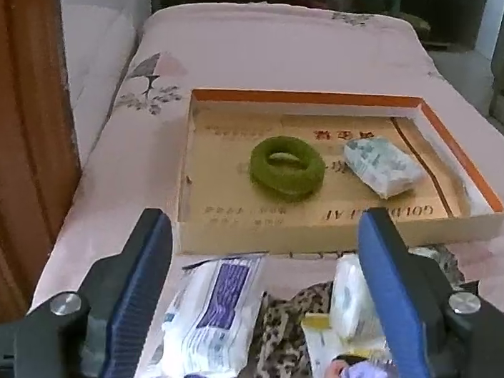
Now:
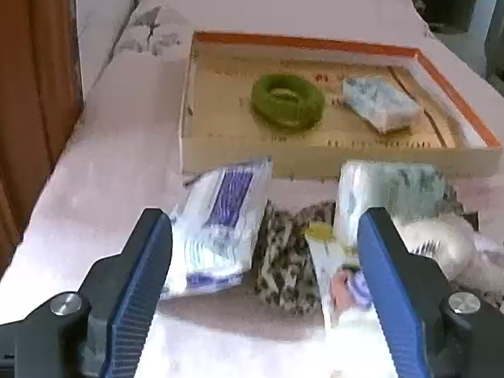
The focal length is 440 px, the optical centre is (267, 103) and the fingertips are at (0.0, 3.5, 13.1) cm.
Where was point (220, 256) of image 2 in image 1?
[215, 360]
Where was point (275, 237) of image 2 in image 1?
[271, 332]
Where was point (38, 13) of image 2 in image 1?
[24, 84]
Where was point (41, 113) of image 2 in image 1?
[37, 190]
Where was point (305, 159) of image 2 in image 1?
[303, 239]
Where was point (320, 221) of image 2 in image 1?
[317, 309]
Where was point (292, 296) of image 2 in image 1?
out of view
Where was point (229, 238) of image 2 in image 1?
[224, 339]
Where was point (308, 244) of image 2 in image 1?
[304, 333]
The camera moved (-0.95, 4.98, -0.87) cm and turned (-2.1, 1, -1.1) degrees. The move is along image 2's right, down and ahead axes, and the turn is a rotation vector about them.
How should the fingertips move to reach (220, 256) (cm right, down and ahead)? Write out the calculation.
Match in image 1: (215, 360)
Lens distortion: too large to triangulate
Depth ≈ 22.0 cm
Right of the camera ≈ -2.4 cm
Down from the camera ≈ 8.0 cm
From the fingertips = (right, down, depth) − fingertips = (-2.4, 8.0, 22.0) − (0.0, 3.5, 13.1) = (-2.4, 4.5, 8.9) cm
Between the fingers? no
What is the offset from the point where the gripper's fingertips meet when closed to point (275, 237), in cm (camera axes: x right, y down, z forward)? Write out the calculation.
Match in image 1: (271, 332)
Lens distortion: too large to triangulate
Depth ≈ 25.3 cm
Right of the camera ≈ 0.5 cm
Down from the camera ≈ 7.9 cm
From the fingertips = (right, down, depth) − fingertips = (0.5, 7.9, 25.3) − (0.0, 3.5, 13.1) = (0.5, 4.4, 12.2) cm
Between the fingers? no
